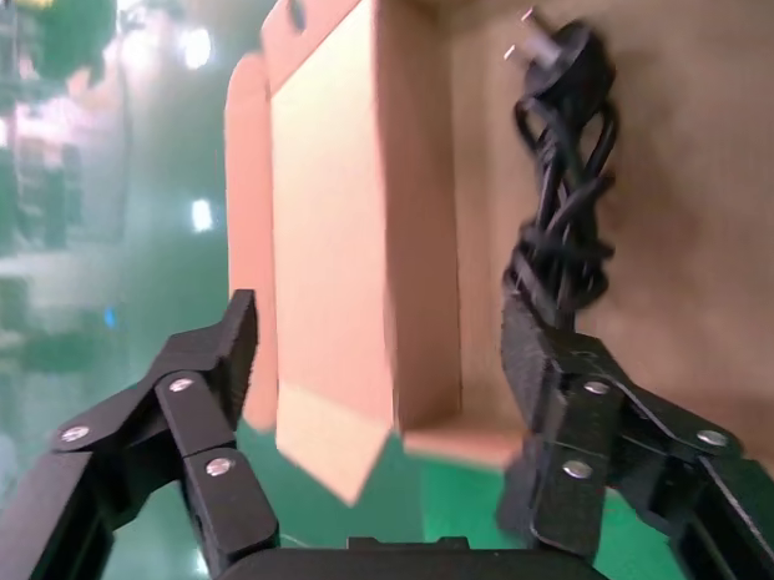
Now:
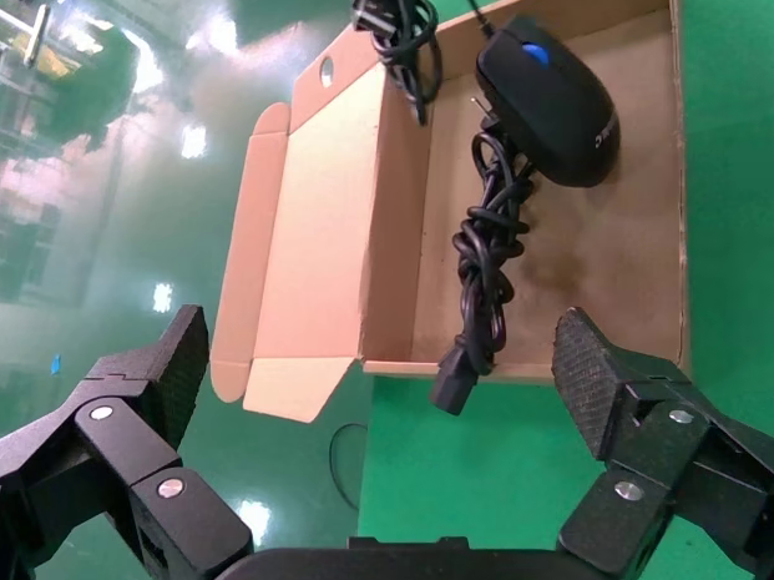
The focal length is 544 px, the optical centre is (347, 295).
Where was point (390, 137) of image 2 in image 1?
[394, 115]
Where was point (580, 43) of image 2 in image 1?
out of view
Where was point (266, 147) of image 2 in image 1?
[245, 118]
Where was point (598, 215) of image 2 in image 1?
[717, 221]
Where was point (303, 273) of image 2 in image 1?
[315, 291]
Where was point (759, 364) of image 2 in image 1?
out of view
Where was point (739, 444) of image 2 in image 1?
on the gripper
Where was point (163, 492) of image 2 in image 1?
on the gripper
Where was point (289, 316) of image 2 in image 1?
[308, 342]
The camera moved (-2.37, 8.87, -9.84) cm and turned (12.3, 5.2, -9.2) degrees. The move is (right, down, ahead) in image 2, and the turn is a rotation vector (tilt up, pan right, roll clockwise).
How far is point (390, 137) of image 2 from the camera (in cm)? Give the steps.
Match in image 1: (394, 115)
Lens distortion: small
Corrected for the turn = (394, 115) rotated by (-12.3, -5.2, 9.2) degrees = (361, 243)
Disparity in y = 243 - 137 = 106 px
Pixels from centre = 243 - 295 = -52 px
Depth = (focal length × move down - pixels from centre × move ahead) / disparity = (544 × 8.87 - (-52) × (-9.84)) / 106 = (4825.28 - 511.68) / 106 = 4313.6 / 106 = 40.7 cm
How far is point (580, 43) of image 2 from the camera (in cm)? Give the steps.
Match in image 1: out of view, so can't triangulate
Depth ≈ 36.1 cm
